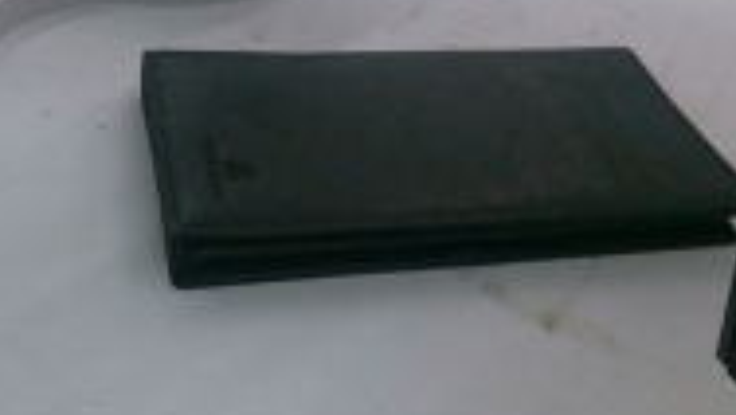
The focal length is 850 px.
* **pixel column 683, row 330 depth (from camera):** 26.2 centimetres
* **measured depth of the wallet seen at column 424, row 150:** 27.0 centimetres
